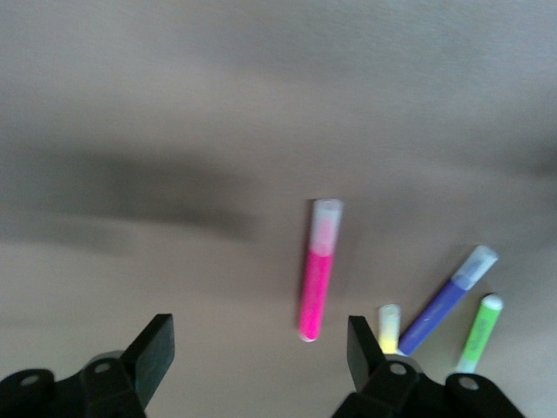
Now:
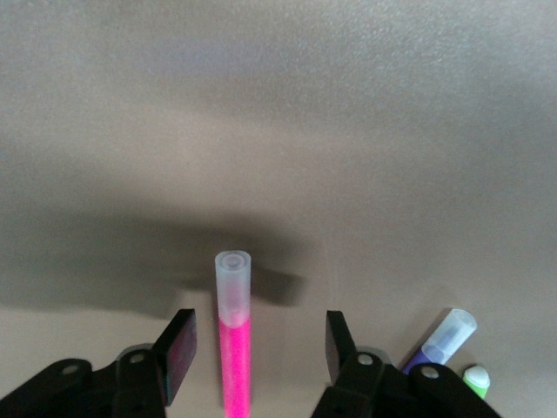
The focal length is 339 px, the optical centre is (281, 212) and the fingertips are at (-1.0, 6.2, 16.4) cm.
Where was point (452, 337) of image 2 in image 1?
[478, 267]
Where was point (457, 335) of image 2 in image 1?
[481, 266]
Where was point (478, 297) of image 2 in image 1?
[501, 235]
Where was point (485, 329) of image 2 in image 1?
[502, 262]
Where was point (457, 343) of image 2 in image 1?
[480, 272]
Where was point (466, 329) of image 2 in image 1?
[489, 261]
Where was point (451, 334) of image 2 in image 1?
[476, 265]
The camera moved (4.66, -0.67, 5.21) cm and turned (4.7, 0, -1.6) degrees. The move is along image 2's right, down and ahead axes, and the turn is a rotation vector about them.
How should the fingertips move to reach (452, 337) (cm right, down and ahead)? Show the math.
Match in image 1: (478, 267)
Lens distortion: small
Corrected for the turn = (478, 267) rotated by (-4.7, 0, 1.6) degrees = (479, 302)
Parallax in y = 302 − 337 = -35 px
Pixels from centre = 302 − 212 = 90 px
Depth = (focal length × move down − pixels from centre × move ahead) ÷ parallax = (339 × (-0.67) − 90 × 5.21) ÷ (-35) = (-227.13 − 468.9) ÷ (-35) = -696.03 ÷ (-35) = 19.9 cm
Right of the camera ≈ 10.2 cm
Down from the camera ≈ 7.4 cm
From the fingertips = (right, down, depth) − fingertips = (10.2, 7.4, 19.9) − (-1.0, 6.2, 16.4) = (11.2, 1.2, 3.5) cm
Would the fingertips close on that exact spot? no
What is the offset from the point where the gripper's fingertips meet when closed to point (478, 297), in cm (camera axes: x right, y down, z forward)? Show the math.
Match in image 1: (501, 235)
Lens distortion: small
Corrected for the turn = (501, 235) rotated by (-4.7, 0, 1.6) degrees = (502, 269)
Parallax in y = 269 − 297 = -28 px
Pixels from centre = 269 − 212 = 57 px
Depth = (focal length × move down − pixels from centre × move ahead) ÷ parallax = (339 × (-0.67) − 57 × 5.21) ÷ (-28) = (-227.13 − 296.97) ÷ (-28) = -524.1 ÷ (-28) = 18.7 cm
Right of the camera = (x − centre x) × depth ÷ focal length = (478 − 281) × 18.7 ÷ 339 = 10.9 cm
Down from the camera = (y − centre y) × depth ÷ focal length = (297 − 212) × 18.7 ÷ 339 = 4.7 cm
From the fingertips = (right, down, depth) − fingertips = (10.9, 4.7, 18.7) − (-1.0, 6.2, 16.4) = (11.9, -1.5, 2.3) cm
Would the fingertips close on that exact spot? no
